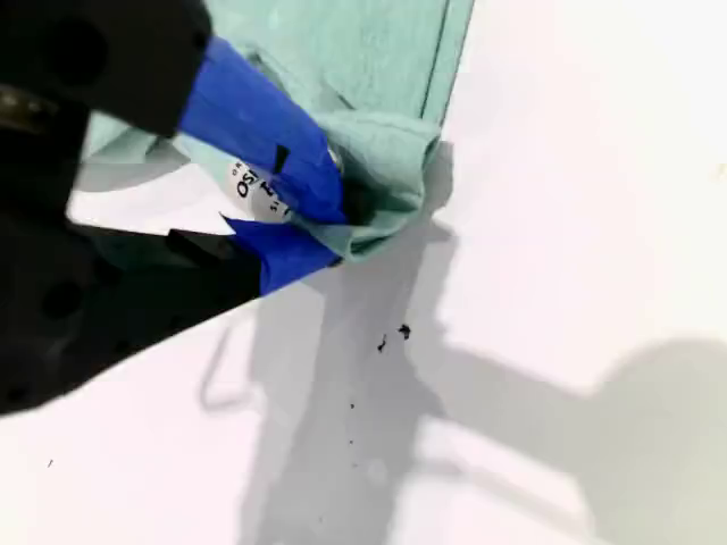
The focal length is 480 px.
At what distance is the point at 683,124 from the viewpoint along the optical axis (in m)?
0.095

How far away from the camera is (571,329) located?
0.338 ft

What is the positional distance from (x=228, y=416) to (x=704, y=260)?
0.141 meters

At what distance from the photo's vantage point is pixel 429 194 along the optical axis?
0.407ft

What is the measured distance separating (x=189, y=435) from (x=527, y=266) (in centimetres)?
13.3

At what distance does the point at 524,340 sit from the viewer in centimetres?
10.8

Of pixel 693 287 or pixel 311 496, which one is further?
pixel 311 496

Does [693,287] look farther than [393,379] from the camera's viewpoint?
No

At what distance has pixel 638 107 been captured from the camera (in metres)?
0.100

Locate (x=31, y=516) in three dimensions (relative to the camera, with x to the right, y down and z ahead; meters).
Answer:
(-0.163, 0.127, 0.229)

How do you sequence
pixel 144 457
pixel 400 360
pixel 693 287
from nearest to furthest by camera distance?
pixel 693 287, pixel 400 360, pixel 144 457

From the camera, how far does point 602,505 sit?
98 millimetres

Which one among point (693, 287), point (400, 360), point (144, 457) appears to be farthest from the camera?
point (144, 457)

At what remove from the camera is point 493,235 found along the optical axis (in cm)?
11.4

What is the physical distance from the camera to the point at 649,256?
3.78 inches

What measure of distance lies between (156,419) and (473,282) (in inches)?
5.36

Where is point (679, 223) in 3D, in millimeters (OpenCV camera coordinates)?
(55, -8, 94)

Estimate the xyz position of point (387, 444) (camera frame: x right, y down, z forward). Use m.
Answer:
(0.000, 0.052, 0.127)

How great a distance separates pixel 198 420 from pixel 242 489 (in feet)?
0.098

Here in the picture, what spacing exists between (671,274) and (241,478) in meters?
0.138

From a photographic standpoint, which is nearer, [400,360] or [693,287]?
[693,287]

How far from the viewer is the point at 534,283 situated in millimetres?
108

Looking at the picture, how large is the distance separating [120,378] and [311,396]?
0.098 meters
